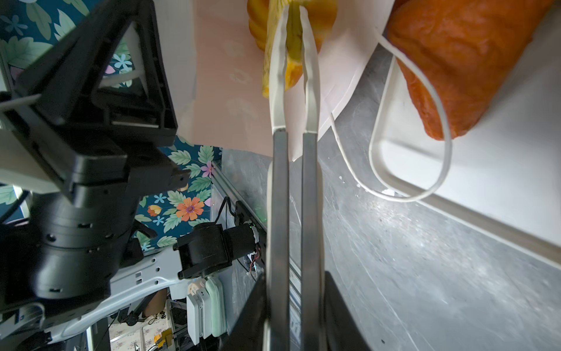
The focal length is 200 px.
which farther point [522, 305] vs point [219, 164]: Point [219, 164].
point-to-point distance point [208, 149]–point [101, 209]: 544mm.
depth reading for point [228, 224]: 585mm.
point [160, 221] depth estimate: 640mm.
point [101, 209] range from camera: 131mm.
